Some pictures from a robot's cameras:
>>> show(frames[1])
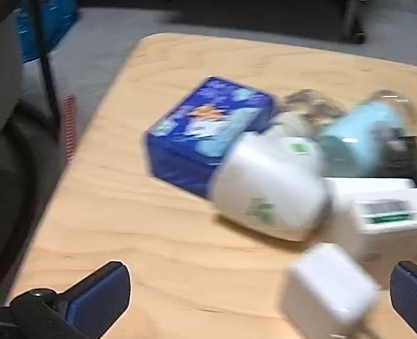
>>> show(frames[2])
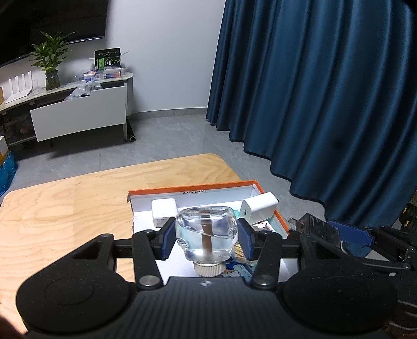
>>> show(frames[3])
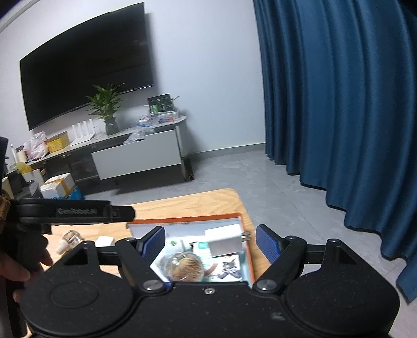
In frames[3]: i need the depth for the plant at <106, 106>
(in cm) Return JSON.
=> {"value_cm": 119.9}
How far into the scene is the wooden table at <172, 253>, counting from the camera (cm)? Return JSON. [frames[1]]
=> {"value_cm": 23.5}
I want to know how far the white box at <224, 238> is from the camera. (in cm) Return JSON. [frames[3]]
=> {"value_cm": 25.9}
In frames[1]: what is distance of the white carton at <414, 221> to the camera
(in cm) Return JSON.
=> {"value_cm": 18.0}
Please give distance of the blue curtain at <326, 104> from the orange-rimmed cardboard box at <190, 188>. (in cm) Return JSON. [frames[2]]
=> {"value_cm": 83.1}
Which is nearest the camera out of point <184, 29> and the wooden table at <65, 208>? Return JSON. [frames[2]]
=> {"value": "wooden table at <65, 208>"}
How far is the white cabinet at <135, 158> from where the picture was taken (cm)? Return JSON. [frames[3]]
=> {"value_cm": 119.7}
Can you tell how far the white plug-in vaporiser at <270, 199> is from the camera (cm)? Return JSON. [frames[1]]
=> {"value_cm": 21.6}
